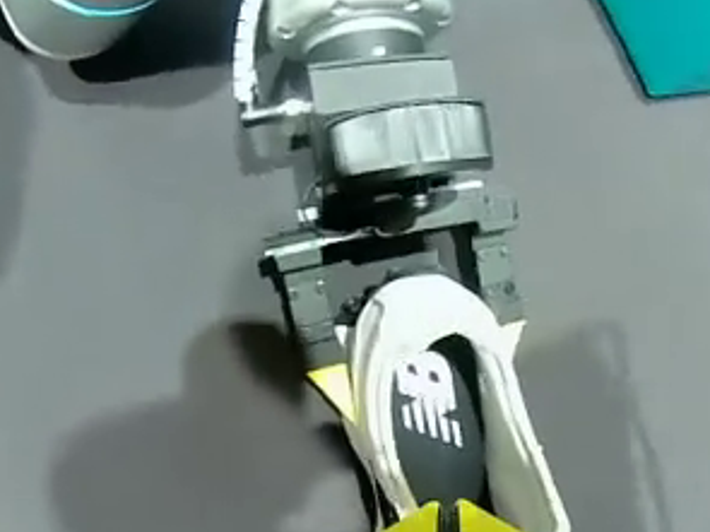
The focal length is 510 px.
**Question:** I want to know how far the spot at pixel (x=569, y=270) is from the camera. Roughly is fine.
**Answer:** 33cm

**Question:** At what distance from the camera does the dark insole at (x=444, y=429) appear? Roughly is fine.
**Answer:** 26cm

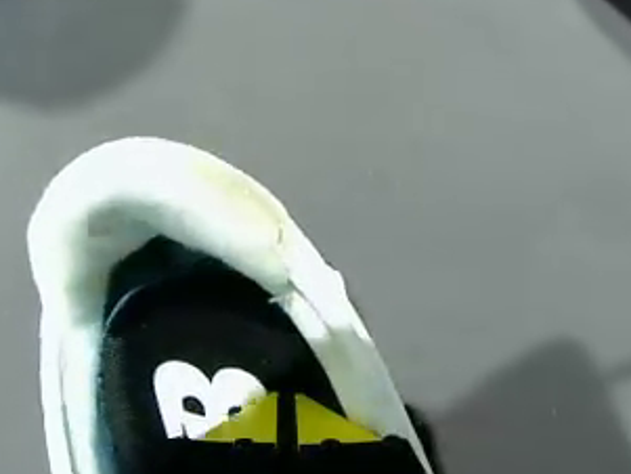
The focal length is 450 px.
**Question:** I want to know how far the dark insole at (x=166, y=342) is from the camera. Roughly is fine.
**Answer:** 10cm

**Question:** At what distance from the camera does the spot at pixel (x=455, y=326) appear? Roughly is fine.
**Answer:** 18cm

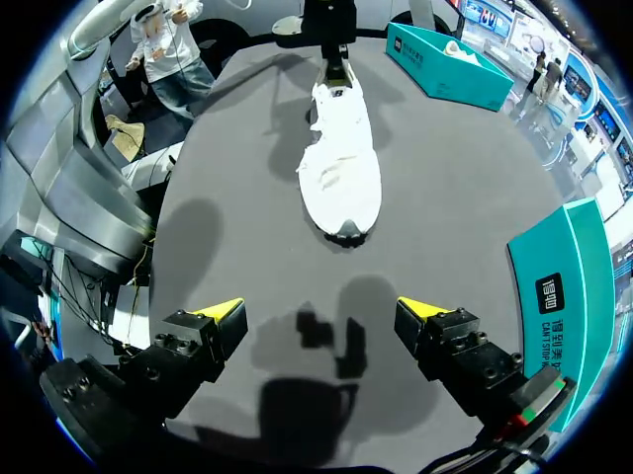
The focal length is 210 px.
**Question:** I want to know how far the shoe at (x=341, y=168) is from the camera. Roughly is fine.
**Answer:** 23cm

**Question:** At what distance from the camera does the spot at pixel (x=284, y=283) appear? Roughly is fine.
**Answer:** 25cm

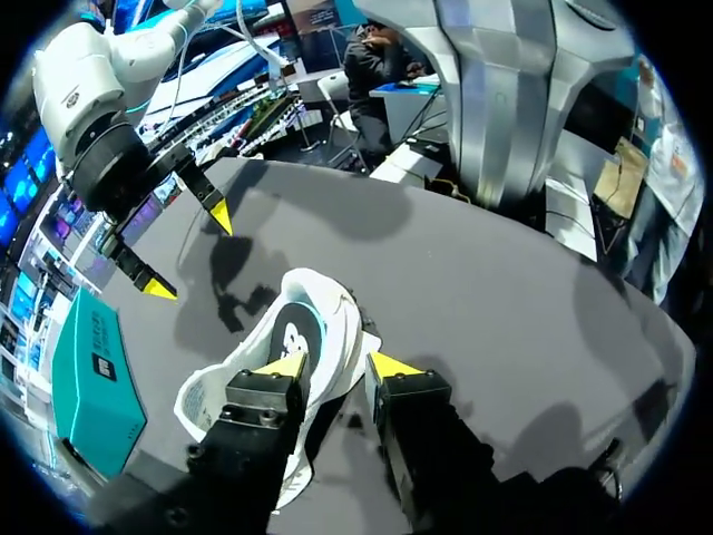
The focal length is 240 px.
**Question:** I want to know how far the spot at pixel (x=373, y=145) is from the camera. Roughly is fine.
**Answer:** 117cm

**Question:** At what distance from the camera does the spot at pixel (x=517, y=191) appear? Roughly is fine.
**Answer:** 52cm

